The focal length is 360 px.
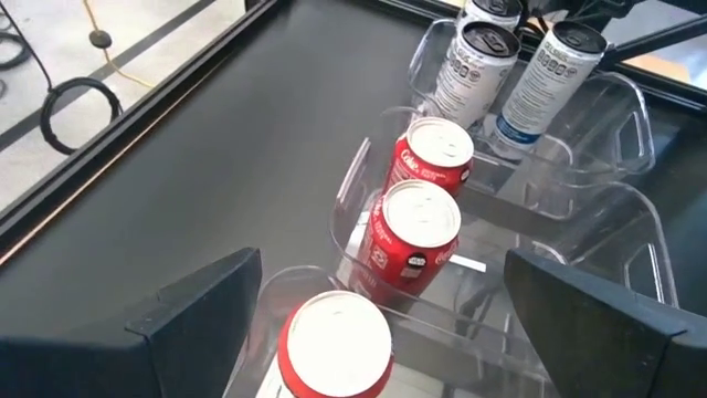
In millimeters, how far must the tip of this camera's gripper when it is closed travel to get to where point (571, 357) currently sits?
51

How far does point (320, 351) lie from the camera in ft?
0.609

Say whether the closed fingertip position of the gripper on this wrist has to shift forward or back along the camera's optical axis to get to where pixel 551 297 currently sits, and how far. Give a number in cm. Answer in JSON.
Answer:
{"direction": "back", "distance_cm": 2.3}

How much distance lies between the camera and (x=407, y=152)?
0.282m

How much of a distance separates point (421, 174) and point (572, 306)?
0.656 feet

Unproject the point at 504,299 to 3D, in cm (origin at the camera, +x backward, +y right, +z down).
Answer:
(-35.3, 14.6, 9.6)

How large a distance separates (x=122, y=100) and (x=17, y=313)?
5.016 feet

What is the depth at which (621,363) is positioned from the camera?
68 millimetres

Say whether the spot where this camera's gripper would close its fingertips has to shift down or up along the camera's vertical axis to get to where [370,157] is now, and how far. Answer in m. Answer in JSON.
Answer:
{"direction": "up", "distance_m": 0.061}

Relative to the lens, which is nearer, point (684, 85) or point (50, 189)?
point (50, 189)

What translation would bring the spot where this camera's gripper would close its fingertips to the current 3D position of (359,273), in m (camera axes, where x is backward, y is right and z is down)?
(-0.172, -0.008, 0.037)

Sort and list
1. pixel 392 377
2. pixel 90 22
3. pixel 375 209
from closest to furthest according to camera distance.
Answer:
pixel 375 209, pixel 392 377, pixel 90 22

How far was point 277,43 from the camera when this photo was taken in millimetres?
550

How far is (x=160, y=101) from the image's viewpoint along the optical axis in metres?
0.429

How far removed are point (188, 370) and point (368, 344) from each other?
0.137 meters

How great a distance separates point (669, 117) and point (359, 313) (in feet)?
2.168

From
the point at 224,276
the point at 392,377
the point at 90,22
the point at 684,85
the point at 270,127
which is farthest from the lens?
the point at 90,22

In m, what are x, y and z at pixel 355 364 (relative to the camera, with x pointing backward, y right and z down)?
(-0.183, -0.001, 0.083)

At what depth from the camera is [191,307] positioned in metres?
0.067

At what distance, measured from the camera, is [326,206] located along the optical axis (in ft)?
1.281

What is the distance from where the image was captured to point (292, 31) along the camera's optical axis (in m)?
0.575

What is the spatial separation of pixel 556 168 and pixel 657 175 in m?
0.213

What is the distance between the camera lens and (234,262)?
0.090 meters

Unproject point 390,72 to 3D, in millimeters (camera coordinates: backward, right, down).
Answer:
(-545, 52, -198)

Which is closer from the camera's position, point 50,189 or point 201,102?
point 50,189

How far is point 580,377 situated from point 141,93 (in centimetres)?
186.1

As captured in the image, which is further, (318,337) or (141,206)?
(141,206)
